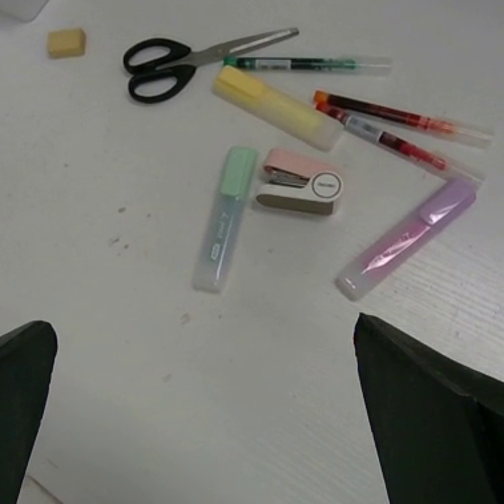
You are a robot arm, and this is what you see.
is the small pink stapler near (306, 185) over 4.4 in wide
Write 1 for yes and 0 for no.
0
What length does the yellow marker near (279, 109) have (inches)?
~4 in
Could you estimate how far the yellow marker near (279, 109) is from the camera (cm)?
~43 cm
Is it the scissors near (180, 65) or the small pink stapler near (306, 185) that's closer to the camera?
The small pink stapler
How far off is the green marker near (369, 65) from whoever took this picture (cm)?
~44 cm
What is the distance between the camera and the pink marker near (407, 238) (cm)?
~38 cm
